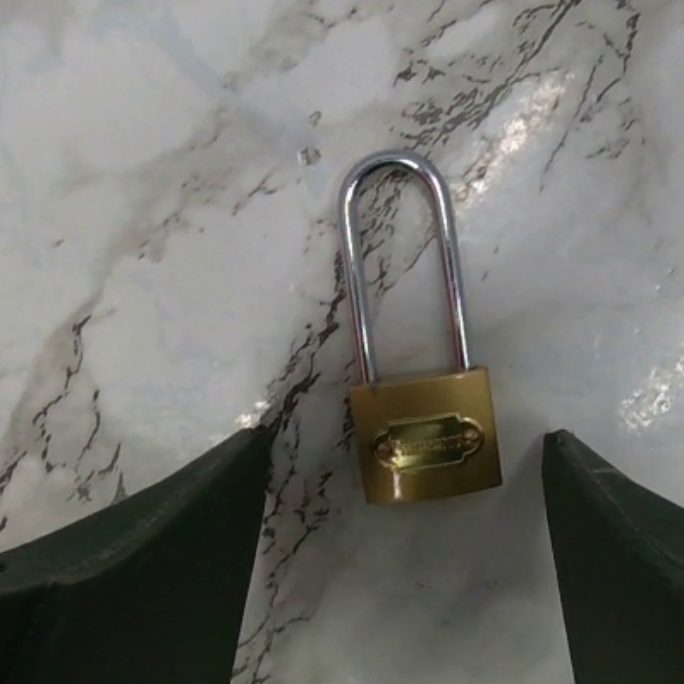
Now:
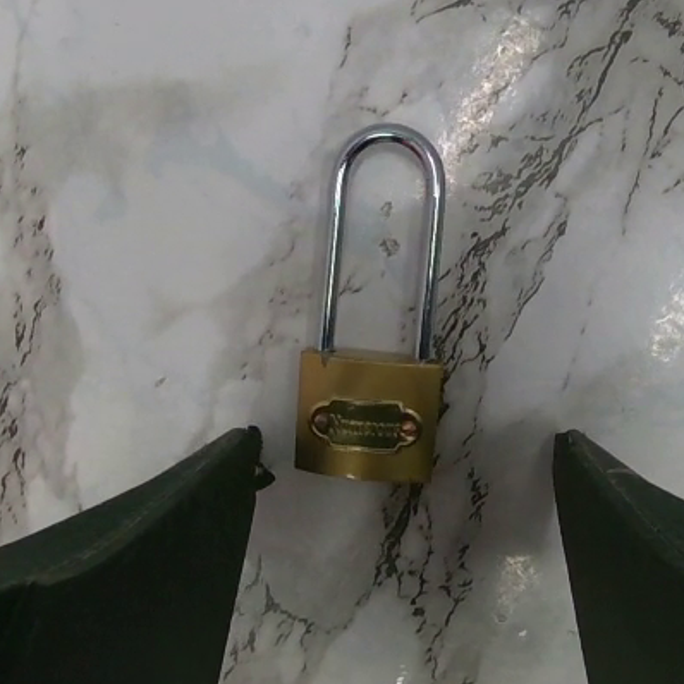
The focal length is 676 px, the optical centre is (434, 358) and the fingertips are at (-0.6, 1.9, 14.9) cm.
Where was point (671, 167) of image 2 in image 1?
[598, 134]
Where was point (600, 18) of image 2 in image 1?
out of view
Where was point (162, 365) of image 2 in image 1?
[63, 227]
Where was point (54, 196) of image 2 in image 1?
out of view
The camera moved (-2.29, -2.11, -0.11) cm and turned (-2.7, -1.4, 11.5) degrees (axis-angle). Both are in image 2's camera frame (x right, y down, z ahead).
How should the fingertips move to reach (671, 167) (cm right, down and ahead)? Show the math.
Match in image 1: (598, 134)
Lens distortion: small
Corrected for the turn = (598, 134) rotated by (2.7, 1.4, -11.5) degrees = (566, 66)
Parallax in x = 566 - 671 = -105 px
Pixels from centre = 566 - 434 = 132 px
Depth = (focal length * move right - pixels from centre * move ahead) / parallax = (676 * (-2.29) - 132 * (-0.11)) / (-105) = (-1548.04 - (-14.52)) / (-105) = -1533.52 / (-105) = 14.6 cm
Right of the camera = (x - centre x) * depth / focal length = (671 - 434) * 14.6 / 676 = 5.1 cm
Down from the camera = (y - centre y) * depth / focal length = (167 - 358) * 14.6 / 676 = -4.1 cm
From the fingertips = (right, down, depth) - fingertips = (5.1, -4.1, 14.6) - (-0.6, 1.9, 14.9) = (5.7, -6.0, -0.3) cm
If I closed now, would that point be between the fingertips? no
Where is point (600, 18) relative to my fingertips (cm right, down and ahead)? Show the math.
Match in image 1: out of view, so can't triangulate
Depth ≈ 13.9 cm
Right of the camera = (x - centre x) * depth / focal length = (600 - 434) * 13.9 / 676 = 3.4 cm
Down from the camera = (y - centre y) * depth / focal length = (18 - 358) * 13.9 / 676 = -7.0 cm
From the fingertips = (right, down, depth) - fingertips = (3.4, -7.0, 13.9) - (-0.6, 1.9, 14.9) = (4.0, -8.9, -1.0) cm
If I closed now, would that point be between the fingertips? no
